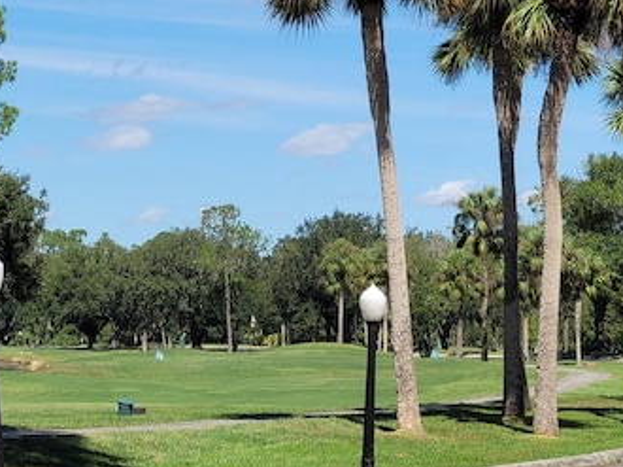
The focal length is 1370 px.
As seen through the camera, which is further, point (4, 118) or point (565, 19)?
point (4, 118)

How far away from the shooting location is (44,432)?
22239 millimetres

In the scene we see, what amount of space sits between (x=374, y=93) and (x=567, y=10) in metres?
4.53

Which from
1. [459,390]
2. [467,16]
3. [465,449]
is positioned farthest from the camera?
[459,390]

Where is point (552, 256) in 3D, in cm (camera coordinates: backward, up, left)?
(-2667, -44, -467)

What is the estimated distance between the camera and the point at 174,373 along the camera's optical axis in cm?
6062

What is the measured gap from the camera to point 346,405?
3893 centimetres

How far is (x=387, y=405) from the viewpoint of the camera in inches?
1599

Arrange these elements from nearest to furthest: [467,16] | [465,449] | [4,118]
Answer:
[465,449] → [467,16] → [4,118]

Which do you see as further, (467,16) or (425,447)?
(467,16)

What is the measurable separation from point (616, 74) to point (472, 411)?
8630 mm

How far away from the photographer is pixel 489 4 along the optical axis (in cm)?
2738

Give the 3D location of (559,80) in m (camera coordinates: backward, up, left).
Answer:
(-27.13, 2.99, -4.87)

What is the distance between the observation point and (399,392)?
83.9 ft

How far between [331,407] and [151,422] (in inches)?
493

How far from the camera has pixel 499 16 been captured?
2782cm

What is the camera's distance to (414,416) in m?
25.6

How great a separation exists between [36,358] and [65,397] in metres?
21.3

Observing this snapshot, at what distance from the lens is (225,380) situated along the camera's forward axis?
5759 centimetres

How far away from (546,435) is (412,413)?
321 cm

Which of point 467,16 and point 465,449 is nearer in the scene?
point 465,449

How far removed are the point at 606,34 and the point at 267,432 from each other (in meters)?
10.3

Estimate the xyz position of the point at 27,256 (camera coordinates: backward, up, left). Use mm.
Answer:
(-56539, -936, 11704)
